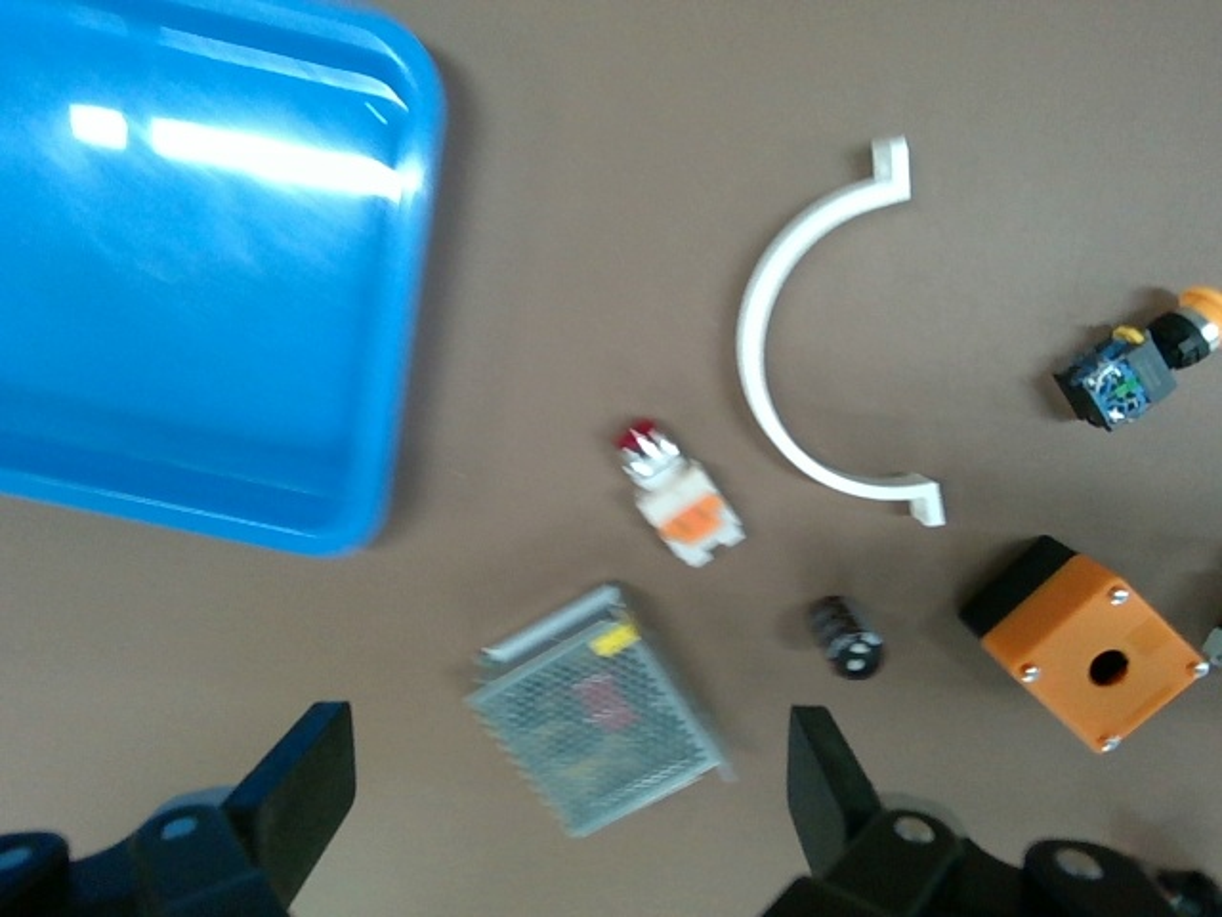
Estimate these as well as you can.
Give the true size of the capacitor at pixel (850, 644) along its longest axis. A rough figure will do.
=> About 5 centimetres
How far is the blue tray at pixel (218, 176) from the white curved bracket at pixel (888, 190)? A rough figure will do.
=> About 33 centimetres
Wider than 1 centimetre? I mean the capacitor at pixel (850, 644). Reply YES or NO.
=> YES
